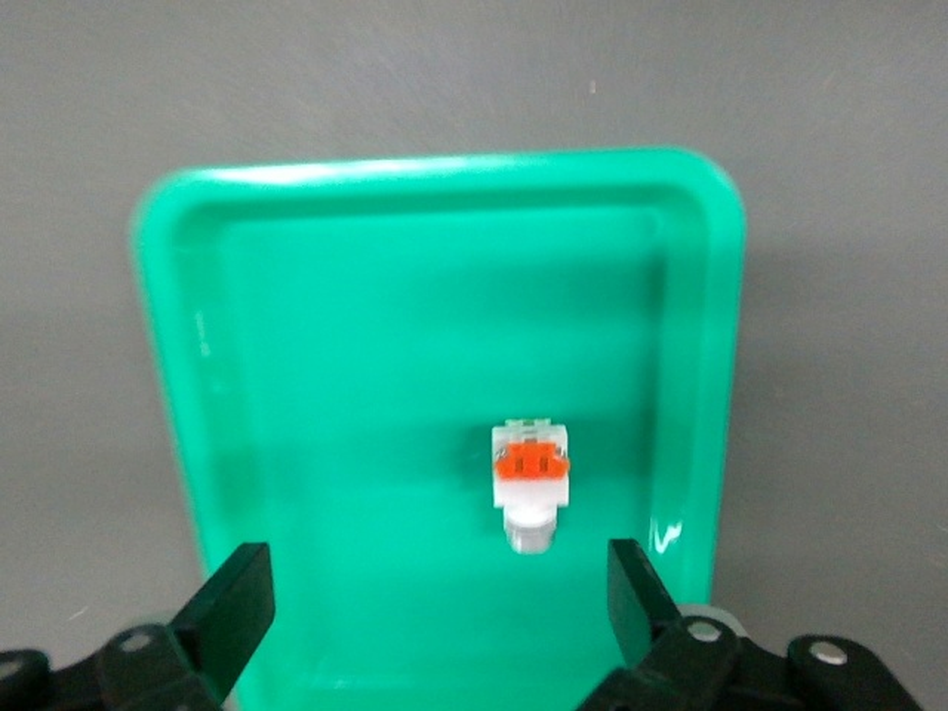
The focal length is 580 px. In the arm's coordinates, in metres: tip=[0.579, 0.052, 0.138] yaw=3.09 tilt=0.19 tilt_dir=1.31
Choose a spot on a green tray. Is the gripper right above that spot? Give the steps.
Green tray: at (446, 296)
Spot straight below the gripper: (469, 408)
Offset right in the picture ≈ -0.010 m
Offset up in the picture ≈ 0.059 m
Picture right, in the arm's axes = (cos(yaw), sin(yaw)) = (cos(3.09), sin(3.09)) = (-0.999, 0.052)
Picture up, in the arm's axes = (-sin(yaw), cos(yaw)) = (-0.052, -0.999)
Move = offset right * picture right + offset up * picture up = -0.010 * (-0.999, 0.052) + 0.059 * (-0.052, -0.999) = (0.007, -0.059) m
New position = tip + move = (0.579, 0.052) + (0.007, -0.059) = (0.586, -0.007) m
Length of the move = sqrt(0.007^2 + (-0.059)^2) = 0.059 m
Lined up (within 0.02 m)? 0.059 >= 0.02, so no
